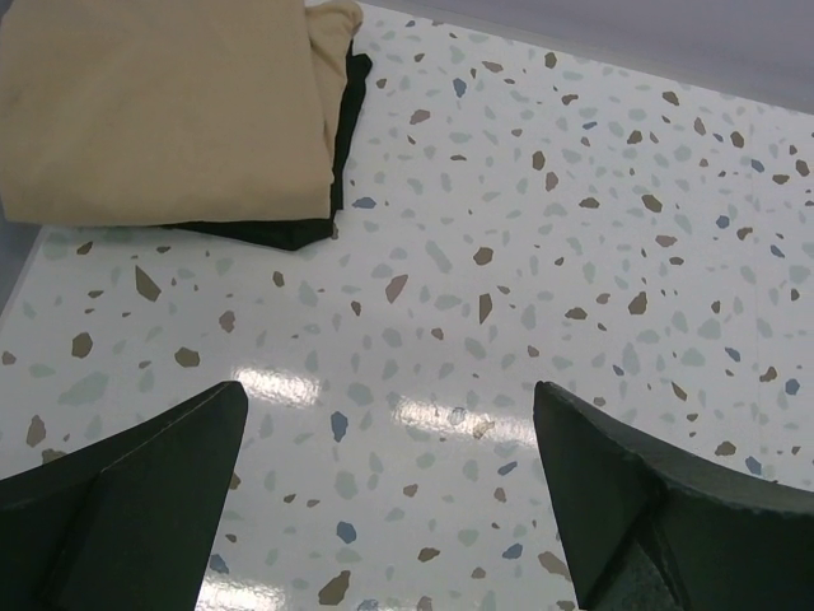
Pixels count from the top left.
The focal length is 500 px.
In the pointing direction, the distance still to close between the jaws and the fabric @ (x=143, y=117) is 25.4 cm.
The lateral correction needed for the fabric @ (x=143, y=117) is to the left.
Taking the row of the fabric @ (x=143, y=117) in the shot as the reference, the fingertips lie below it.
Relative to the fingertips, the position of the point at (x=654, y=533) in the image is lower.
